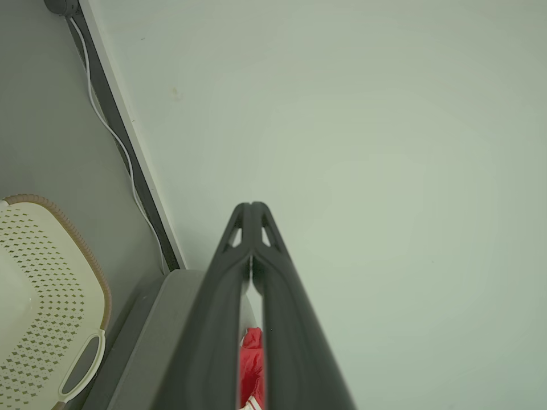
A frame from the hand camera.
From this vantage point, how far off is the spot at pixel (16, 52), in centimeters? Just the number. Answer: 36.8
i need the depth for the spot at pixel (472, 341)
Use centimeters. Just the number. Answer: 95.4
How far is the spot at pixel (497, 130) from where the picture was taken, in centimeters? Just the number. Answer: 53.8
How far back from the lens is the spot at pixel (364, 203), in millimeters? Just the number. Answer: 671
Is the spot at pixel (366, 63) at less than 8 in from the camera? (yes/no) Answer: no
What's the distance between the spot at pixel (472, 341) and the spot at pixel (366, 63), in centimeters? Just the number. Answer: 95.3
